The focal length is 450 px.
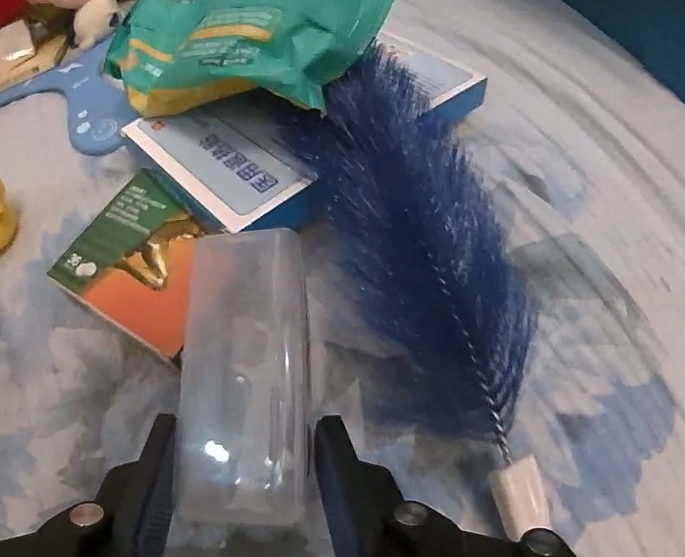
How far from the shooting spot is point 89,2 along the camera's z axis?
0.301 meters

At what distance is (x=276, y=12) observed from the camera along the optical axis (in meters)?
0.130

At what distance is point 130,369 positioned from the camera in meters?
0.166

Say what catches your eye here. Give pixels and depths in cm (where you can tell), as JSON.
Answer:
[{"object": "table", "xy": [661, 264]}, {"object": "blue bottle brush", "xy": [427, 264], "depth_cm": 14.4}, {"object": "clear plastic box", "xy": [247, 366]}, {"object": "orange-green carton", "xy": [130, 267], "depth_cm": 16.9}]

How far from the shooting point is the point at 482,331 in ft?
0.437

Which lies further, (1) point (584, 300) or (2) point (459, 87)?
(2) point (459, 87)

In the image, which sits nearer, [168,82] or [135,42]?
[168,82]

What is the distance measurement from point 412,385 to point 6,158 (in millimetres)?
310

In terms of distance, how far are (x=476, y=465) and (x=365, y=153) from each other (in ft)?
0.376

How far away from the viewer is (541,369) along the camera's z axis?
0.162m

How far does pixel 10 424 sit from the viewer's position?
0.151m

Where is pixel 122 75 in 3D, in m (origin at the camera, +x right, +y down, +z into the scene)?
(-0.102, -0.102, 0.186)

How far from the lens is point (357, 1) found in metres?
0.133

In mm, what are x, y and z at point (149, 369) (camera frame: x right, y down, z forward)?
(-77, 36, 166)

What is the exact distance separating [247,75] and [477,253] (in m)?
0.091

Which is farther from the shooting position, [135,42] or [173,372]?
[135,42]

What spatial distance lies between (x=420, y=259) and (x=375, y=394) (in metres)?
0.051

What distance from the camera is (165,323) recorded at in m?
0.155
